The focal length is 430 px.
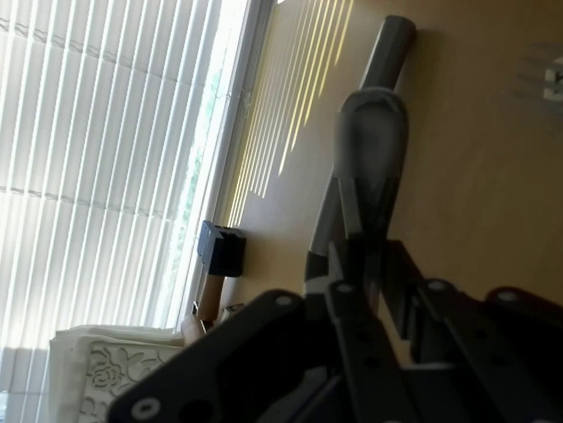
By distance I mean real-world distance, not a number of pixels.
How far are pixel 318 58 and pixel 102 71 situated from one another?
333 mm

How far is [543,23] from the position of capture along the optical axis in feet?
0.61

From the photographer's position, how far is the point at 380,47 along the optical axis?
27.2 centimetres

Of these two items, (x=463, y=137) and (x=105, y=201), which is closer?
(x=463, y=137)

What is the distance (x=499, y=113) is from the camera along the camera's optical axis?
0.20 m

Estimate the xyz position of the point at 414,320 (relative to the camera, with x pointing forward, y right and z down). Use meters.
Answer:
(0.123, 0.038, 0.032)

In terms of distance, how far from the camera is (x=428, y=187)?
0.24 m

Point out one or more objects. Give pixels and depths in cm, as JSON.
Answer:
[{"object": "knife", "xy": [373, 138], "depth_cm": 15.2}]

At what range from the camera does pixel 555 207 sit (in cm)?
16.6

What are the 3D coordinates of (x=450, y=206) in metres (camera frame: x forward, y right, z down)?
(0.220, 0.087, -0.003)

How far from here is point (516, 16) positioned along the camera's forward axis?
202 millimetres

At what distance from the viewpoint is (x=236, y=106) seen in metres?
0.65

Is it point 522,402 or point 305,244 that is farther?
point 305,244

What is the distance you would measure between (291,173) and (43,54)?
0.38m

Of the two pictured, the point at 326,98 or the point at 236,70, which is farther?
the point at 236,70

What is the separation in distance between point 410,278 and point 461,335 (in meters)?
0.04

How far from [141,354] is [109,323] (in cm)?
12.0

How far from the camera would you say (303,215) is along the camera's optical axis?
39.0 cm
